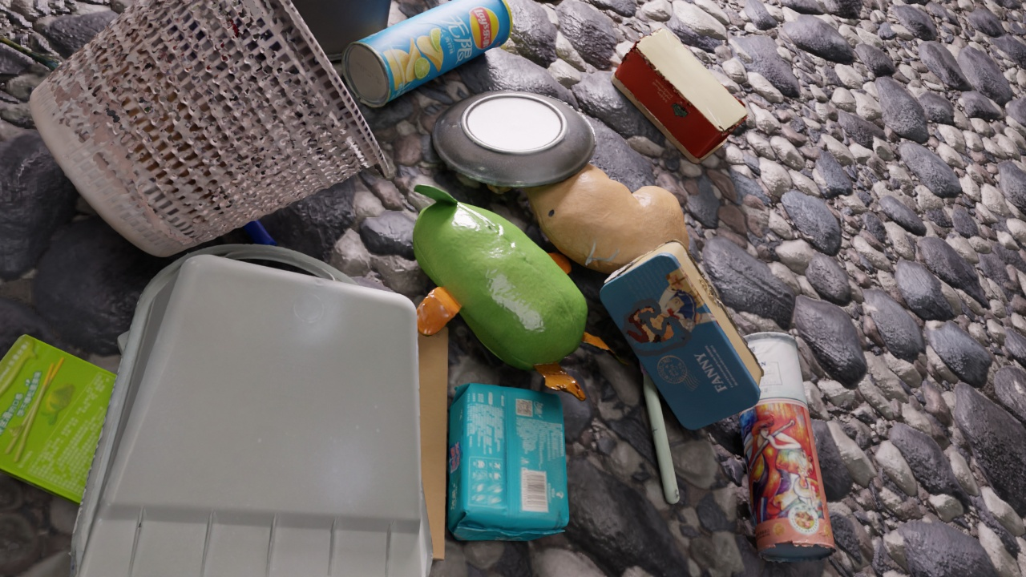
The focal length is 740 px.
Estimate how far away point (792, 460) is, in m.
0.690
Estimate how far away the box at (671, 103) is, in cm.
95.6
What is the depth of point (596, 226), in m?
0.742
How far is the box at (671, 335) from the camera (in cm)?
71.0
